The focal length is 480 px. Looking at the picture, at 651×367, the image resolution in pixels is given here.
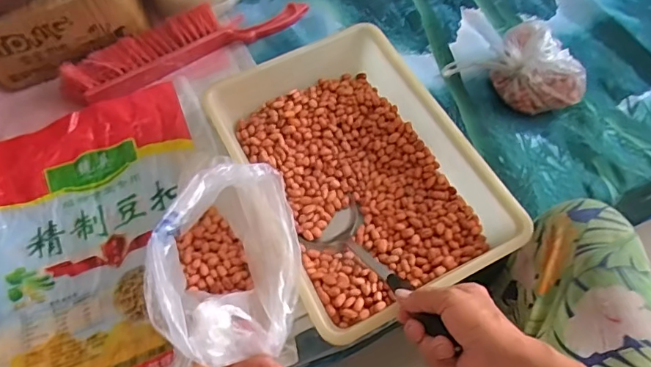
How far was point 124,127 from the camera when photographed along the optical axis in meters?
0.709

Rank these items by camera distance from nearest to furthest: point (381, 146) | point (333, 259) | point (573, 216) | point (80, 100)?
point (573, 216) → point (333, 259) → point (381, 146) → point (80, 100)

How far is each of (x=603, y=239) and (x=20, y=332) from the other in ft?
2.215

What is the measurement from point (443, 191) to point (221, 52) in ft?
1.378

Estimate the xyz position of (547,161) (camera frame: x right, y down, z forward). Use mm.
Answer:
(309, -30, 669)

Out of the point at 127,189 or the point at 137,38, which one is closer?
the point at 127,189

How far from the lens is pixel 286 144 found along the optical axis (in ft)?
2.168

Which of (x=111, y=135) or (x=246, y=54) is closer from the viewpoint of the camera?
(x=111, y=135)

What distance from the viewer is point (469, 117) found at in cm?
70.1

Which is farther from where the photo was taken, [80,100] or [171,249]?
[80,100]

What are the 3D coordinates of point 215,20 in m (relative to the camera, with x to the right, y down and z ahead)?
(-0.178, -0.263, 0.780)

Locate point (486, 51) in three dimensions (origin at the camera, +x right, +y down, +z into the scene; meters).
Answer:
(0.244, -0.200, 0.733)

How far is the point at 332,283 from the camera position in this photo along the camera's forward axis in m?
0.579

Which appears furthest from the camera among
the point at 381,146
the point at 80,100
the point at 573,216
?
the point at 80,100

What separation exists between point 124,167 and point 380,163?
0.364 m

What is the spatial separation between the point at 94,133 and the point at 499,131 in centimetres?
58.6

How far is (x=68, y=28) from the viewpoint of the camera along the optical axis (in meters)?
0.719

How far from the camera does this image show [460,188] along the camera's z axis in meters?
0.624

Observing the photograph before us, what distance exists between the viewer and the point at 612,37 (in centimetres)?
76.3

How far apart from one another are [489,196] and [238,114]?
0.361 meters

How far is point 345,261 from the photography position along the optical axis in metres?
0.603

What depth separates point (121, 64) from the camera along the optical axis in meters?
0.739

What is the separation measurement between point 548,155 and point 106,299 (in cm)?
62.3
